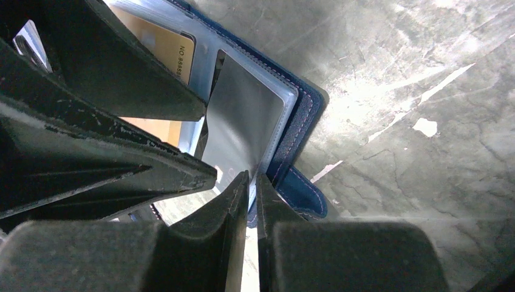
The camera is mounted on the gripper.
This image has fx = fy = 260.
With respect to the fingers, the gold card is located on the left.
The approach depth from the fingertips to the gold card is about 6 centimetres.
